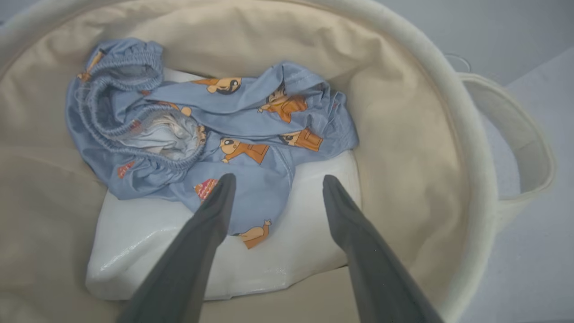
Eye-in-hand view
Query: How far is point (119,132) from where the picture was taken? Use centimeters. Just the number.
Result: 17
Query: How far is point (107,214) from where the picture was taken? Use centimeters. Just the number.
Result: 19
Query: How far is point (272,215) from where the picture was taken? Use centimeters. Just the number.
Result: 19
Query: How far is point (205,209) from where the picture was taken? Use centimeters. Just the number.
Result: 9
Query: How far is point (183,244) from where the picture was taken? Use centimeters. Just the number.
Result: 7
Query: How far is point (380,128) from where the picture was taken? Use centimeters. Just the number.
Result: 17
